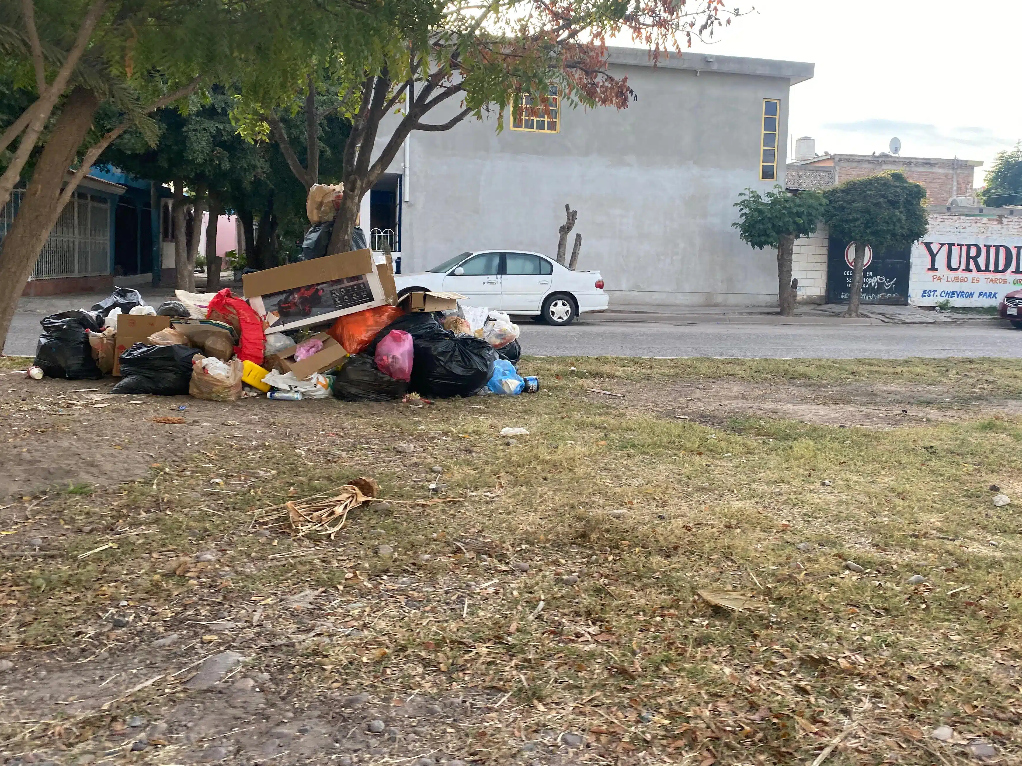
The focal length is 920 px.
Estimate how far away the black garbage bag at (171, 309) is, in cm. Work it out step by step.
Endpoints: (156, 311), (190, 312)
Real size ≈ 30.6 cm
Size in the image = √((190 - 156)² + (312 - 311)²) = 34 px
Depth = focal length × real size / size in the image = 920 × 30.6 / 34 = 828.0 cm
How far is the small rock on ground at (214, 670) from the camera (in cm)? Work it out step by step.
Endpoints: (192, 688), (232, 651)
Real size ≈ 17.1 cm
Size in the image = √((232 - 192)² + (688 - 651)²) = 54 px
Depth = focal length × real size / size in the image = 920 × 17.1 / 54 = 291.3 cm
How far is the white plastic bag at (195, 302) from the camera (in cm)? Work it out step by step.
Endpoints: (175, 295), (215, 295)
Real size ≈ 36.0 cm
Size in the image = 215 - 175 = 40 px
Depth = focal length × real size / size in the image = 920 × 36.0 / 40 = 828.0 cm
